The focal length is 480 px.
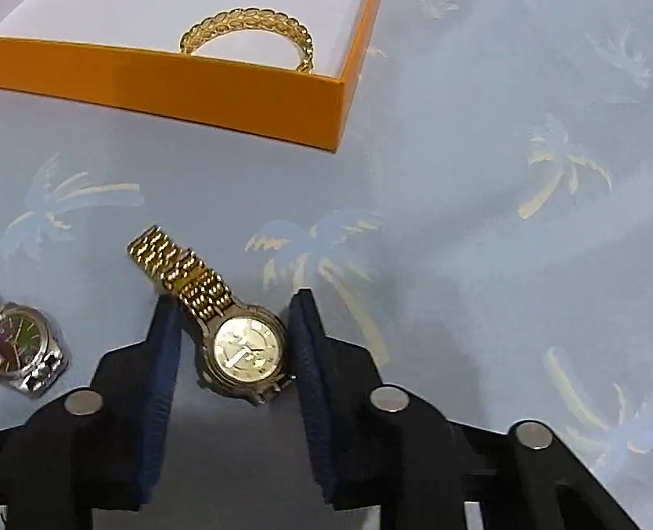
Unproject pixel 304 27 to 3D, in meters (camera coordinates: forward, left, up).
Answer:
(0.188, 0.007, 0.100)

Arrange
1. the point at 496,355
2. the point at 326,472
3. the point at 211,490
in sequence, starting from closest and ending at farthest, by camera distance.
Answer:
the point at 326,472
the point at 211,490
the point at 496,355

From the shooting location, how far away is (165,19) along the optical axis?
20.0cm

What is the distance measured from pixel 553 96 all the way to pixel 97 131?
186mm

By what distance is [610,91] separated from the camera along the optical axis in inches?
7.28

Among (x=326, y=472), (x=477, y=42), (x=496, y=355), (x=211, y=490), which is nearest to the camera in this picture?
(x=326, y=472)

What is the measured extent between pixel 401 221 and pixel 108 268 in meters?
0.09

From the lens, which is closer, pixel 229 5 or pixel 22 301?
pixel 22 301

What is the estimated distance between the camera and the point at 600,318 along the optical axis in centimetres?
13.4

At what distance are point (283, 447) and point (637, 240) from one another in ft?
0.44

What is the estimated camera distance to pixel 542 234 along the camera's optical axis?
14.7 centimetres

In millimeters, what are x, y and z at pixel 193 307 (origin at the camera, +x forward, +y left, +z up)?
(122, 34, -11)

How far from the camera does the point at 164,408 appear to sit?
0.09 meters

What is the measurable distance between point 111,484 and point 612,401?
0.427ft

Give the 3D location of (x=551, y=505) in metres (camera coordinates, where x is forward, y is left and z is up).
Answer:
(0.062, -0.036, -0.037)

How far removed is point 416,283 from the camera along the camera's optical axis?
13.8 centimetres

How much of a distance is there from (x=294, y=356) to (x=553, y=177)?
0.368 feet

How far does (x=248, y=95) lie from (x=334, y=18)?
0.08 m

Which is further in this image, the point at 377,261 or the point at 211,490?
the point at 377,261

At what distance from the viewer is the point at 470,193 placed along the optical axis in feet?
0.51

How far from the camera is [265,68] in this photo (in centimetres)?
13.6

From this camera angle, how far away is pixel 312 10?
20.4 centimetres

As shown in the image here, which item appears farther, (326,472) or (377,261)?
(377,261)
